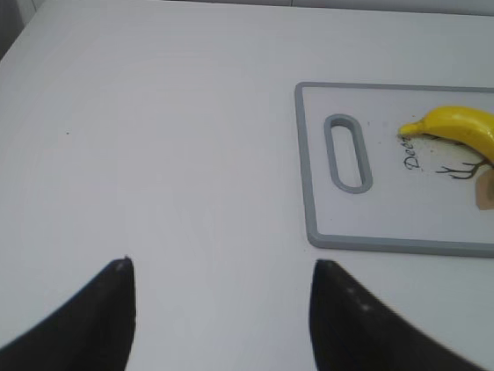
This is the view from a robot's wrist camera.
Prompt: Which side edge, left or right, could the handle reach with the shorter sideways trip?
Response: right

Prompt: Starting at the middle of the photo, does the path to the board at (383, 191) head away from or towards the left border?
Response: away from

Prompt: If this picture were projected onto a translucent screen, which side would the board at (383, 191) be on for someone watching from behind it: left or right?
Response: left

